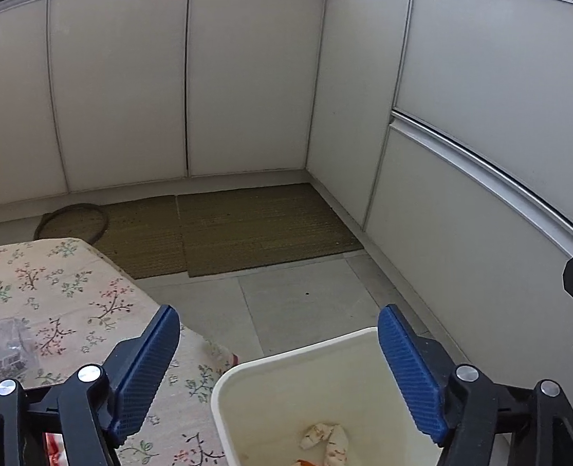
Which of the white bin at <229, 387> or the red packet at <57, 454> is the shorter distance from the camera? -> The red packet
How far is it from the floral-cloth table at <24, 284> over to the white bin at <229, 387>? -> About 30.1 cm
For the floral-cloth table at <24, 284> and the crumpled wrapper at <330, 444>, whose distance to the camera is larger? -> The crumpled wrapper
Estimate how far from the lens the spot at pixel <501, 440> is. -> About 41.3 cm
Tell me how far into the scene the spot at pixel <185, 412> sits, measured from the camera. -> About 23.8 cm
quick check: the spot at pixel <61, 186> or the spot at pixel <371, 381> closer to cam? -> The spot at pixel <371, 381>
